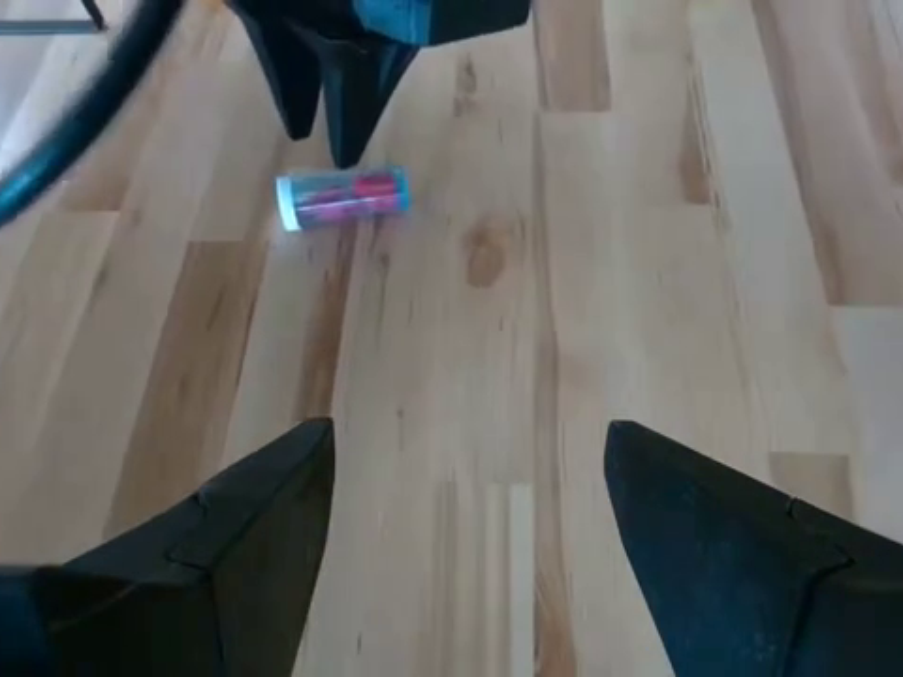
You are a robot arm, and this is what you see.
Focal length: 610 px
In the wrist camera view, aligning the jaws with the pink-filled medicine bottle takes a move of 6.2 centimetres left and 2.0 centimetres up.
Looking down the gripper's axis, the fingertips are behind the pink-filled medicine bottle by 21.3 centimetres.
